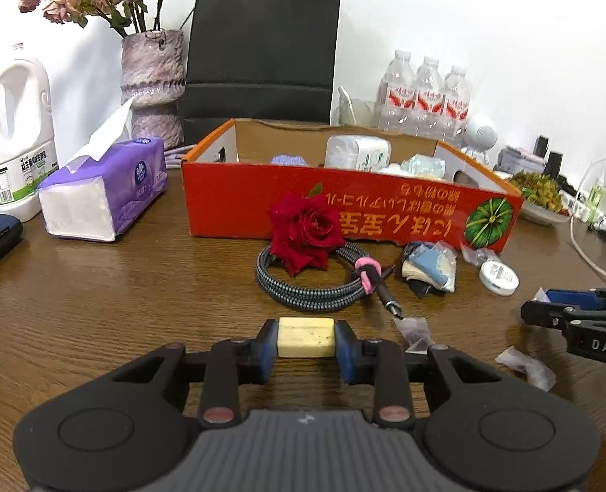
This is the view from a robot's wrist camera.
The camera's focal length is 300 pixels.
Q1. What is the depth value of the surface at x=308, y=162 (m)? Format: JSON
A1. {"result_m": 0.452}

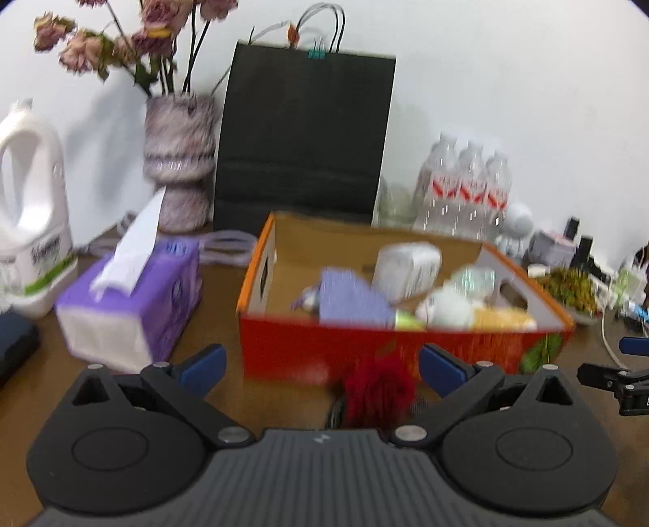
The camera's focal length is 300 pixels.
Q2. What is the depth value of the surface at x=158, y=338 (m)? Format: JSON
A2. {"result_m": 0.216}

